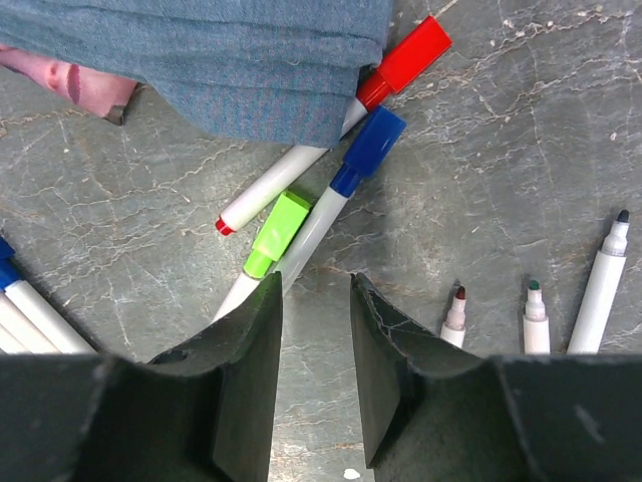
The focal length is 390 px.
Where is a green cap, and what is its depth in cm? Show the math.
Pixel: (291, 210)
Opposite edges: (252, 277), (298, 197)
Size in the image = √((298 − 252)² + (277 − 197)²) = 92 px
Actual size ≈ 3.6 cm
Distance from the camera = focal length × actual size / size in the image = 390 × 3.6 / 92 = 15.3 cm
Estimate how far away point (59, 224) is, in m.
0.17
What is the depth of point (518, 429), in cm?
3.2
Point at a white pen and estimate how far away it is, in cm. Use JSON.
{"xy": [607, 270], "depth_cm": 14.3}
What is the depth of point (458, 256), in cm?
15.4
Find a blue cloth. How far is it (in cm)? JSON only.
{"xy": [251, 69], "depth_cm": 11.7}
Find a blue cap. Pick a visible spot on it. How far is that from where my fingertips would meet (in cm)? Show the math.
Where the fingertips would meet: pixel (316, 286), depth ≈ 14.9 cm
Blue cap: pixel (384, 128), depth ≈ 13.2 cm
Ahead = object depth − fingertip depth = 13.2 − 14.9 = -1.7 cm
Right of the fingertips ≈ 2.3 cm
Down from the fingertips ≈ -5.5 cm
Total distance = √(ahead² + right² + down²) = √((-1.7)² + 2.3² + (-5.5)²) = 6.2 cm
